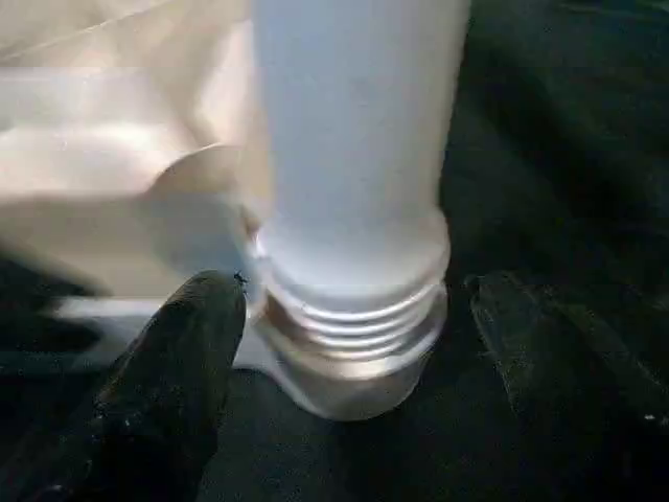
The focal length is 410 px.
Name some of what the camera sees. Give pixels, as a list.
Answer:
- round corner socket (348,365)

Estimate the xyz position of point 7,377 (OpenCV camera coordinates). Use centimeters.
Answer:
(-13.4, 5.0, 16.7)

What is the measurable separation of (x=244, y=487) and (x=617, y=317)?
0.566ft

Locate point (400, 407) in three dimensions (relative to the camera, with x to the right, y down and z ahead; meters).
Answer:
(0.026, 0.059, 0.158)

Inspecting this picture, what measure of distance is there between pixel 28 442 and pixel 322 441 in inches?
4.22

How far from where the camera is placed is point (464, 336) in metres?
0.179

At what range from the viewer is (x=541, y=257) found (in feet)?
0.678

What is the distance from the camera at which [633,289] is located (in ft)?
0.636

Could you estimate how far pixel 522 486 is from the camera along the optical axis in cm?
13.9

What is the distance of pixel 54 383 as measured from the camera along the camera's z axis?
16.5cm

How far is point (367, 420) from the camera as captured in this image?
0.154m

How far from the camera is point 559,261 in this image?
20.5cm

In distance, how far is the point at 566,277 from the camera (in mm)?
199

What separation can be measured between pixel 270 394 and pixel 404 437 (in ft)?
0.176
